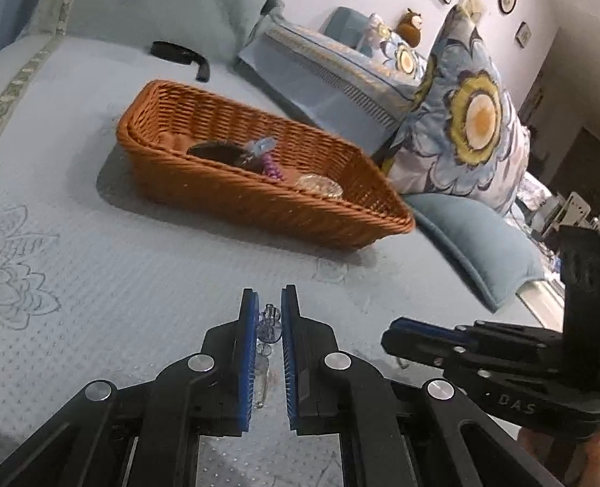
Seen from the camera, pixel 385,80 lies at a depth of 66.2 centimetres.
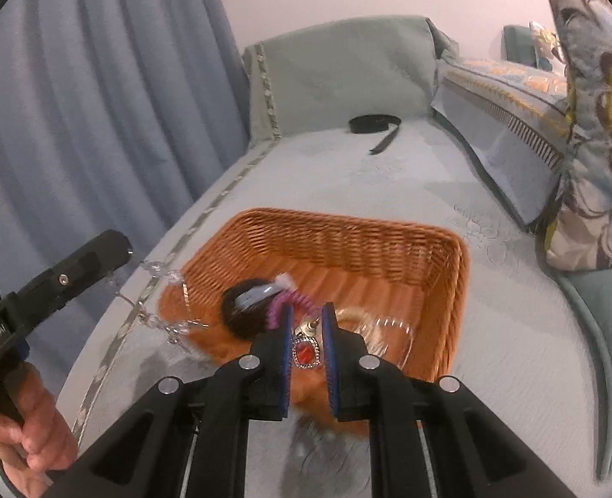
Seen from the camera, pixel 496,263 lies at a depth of 26.3 centimetres.
